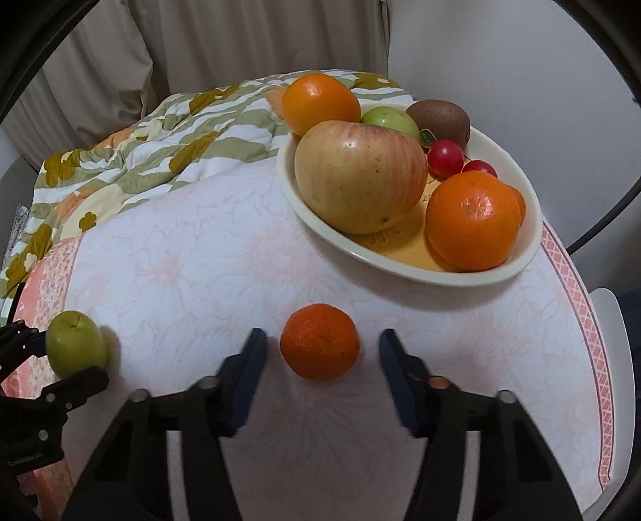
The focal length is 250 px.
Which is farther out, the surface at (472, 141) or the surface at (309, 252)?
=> the surface at (472, 141)
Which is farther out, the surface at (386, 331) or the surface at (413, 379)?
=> the surface at (386, 331)
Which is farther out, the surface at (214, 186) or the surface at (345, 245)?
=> the surface at (214, 186)
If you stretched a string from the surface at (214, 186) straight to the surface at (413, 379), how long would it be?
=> 8.1 inches
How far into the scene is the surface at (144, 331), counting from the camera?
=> 5.2 inches
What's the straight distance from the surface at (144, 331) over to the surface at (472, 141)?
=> 12.3 inches
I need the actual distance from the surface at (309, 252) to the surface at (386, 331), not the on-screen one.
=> 2.8 inches
